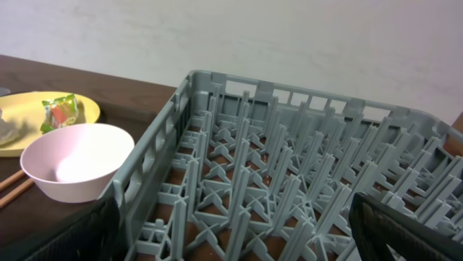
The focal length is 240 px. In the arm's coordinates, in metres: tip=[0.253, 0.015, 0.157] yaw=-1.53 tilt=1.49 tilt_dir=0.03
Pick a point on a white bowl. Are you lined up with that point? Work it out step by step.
White bowl: at (76, 163)
Where the gripper would land if lowered vertically: below the image
Offset right in the image ≈ -0.195 m
Offset up in the image ≈ 0.190 m
Image right, in the arm's axes = (cos(yaw), sin(yaw)) = (cos(-1.53), sin(-1.53)) = (0.041, -0.999)
Image up, in the arm's axes = (-sin(yaw), cos(yaw)) = (0.999, 0.041)
Move = offset right × image right + offset up × image up = -0.195 × (0.041, -0.999) + 0.190 × (0.999, 0.041) = (0.182, 0.203) m
Target = tip + move = (0.253, 0.015) + (0.182, 0.203) = (0.435, 0.218) m
Length of the move = √(0.182² + 0.203²) = 0.273 m
Lined up (within 0.02 m)? 0.273 ≥ 0.02, so no
